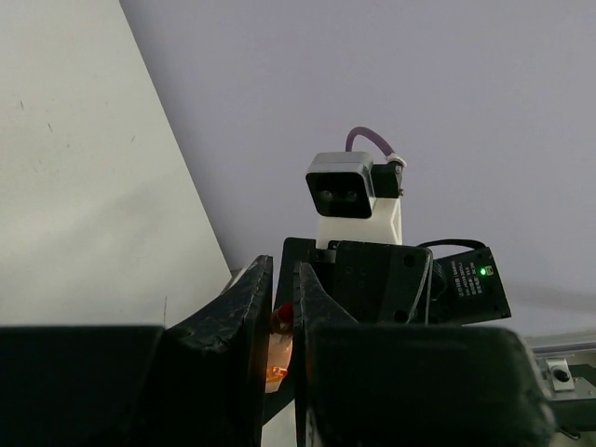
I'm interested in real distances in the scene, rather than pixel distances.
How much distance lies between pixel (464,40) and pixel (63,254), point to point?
Approx. 670 millimetres

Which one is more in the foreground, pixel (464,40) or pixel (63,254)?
Pixel (63,254)

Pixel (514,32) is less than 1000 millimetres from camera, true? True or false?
True

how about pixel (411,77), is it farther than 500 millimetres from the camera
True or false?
True

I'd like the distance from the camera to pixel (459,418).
Approx. 29 millimetres

